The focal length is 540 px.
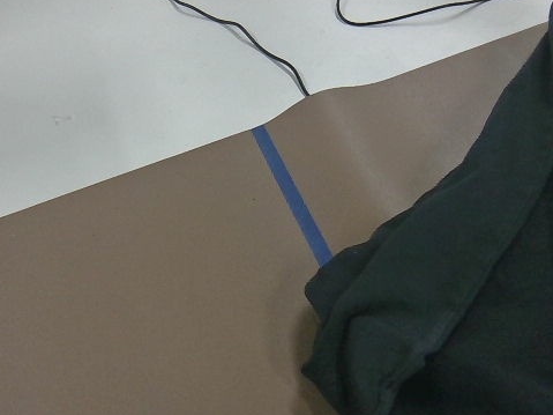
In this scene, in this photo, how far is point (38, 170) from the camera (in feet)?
1.750

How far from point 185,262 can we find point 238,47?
0.346m

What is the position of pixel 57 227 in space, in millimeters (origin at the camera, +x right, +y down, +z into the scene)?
(-145, 13, 362)

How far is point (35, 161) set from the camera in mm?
541

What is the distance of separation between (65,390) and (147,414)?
5.1 cm

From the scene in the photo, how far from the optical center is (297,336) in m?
0.301

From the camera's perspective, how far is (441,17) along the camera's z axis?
604mm

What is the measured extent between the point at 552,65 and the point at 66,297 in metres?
0.323

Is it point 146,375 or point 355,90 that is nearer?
point 146,375

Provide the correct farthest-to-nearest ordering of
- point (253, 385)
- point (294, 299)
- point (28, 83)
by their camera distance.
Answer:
1. point (28, 83)
2. point (294, 299)
3. point (253, 385)

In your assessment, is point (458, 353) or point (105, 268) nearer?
point (458, 353)

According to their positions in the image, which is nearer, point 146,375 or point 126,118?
point 146,375

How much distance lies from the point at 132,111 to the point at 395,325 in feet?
1.324

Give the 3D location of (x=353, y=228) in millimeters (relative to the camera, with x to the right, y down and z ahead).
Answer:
(49, 13, 336)

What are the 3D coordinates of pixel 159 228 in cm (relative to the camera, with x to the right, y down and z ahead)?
(-7.6, 1.4, 35.2)

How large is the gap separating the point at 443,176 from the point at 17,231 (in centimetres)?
28.4

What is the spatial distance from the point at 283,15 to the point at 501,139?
39.8 cm

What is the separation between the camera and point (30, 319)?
1.068ft

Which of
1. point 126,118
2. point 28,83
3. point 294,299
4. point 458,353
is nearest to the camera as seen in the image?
point 458,353

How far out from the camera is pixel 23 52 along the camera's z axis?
0.642m

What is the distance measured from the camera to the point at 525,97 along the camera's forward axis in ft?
1.025

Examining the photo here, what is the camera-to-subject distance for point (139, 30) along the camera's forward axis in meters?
0.644

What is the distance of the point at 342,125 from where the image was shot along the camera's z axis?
1.253 feet
